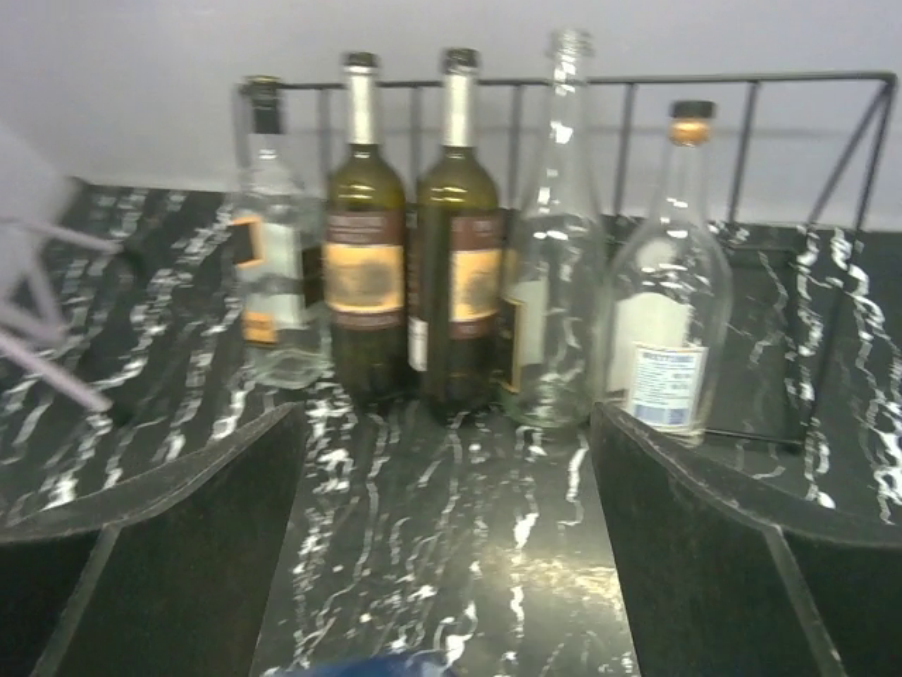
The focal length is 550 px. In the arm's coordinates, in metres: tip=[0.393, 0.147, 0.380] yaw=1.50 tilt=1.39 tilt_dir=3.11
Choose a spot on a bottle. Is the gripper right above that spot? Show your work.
Bottle: at (555, 253)
Going straight down, the gripper lands at: (536, 582)
Offset right in the picture ≈ 0.040 m
Offset up in the picture ≈ 0.213 m
Picture right, in the arm's axes = (cos(yaw), sin(yaw)) = (cos(1.50), sin(1.50)) = (0.071, 0.997)
Picture up, in the arm's axes = (-sin(yaw), cos(yaw)) = (-0.997, 0.071)
Move = offset right × picture right + offset up × picture up = 0.040 × (0.071, 0.997) + 0.213 × (-0.997, 0.071) = (-0.210, 0.055) m
New position = tip + move = (0.393, 0.147) + (-0.210, 0.055) = (0.183, 0.202) m
Length of the move = √((-0.210)² + 0.055²) = 0.217 m
Lined up (within 0.02 m)? 0.217 ≥ 0.02, so no
